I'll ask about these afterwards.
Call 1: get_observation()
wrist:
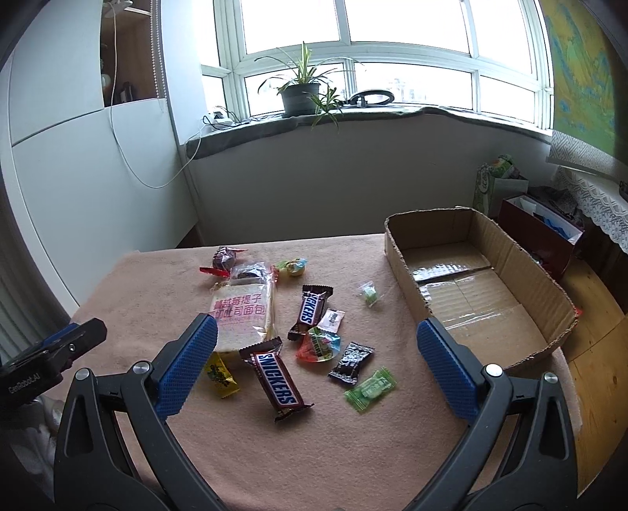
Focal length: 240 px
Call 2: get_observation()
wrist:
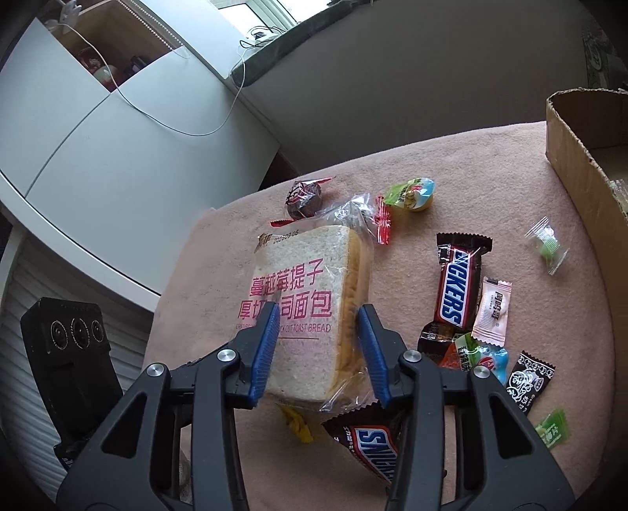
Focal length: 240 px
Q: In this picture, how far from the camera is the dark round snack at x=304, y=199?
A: 9.8 inches
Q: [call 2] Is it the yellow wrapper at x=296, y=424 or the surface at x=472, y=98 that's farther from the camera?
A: the surface at x=472, y=98
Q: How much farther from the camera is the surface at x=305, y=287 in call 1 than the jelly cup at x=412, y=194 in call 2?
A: 5.2 inches
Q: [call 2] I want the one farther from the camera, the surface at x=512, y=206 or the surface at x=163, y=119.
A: the surface at x=163, y=119
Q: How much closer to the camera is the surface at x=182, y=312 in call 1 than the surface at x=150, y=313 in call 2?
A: 3.9 inches
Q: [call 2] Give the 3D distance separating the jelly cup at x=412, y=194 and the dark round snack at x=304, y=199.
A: 4.5 inches
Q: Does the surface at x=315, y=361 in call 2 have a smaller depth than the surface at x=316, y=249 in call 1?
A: yes
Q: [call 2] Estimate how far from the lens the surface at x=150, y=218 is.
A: 17.1 inches
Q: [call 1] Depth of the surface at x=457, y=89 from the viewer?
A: 45.5 inches
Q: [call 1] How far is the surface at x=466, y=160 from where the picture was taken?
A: 28.3 inches
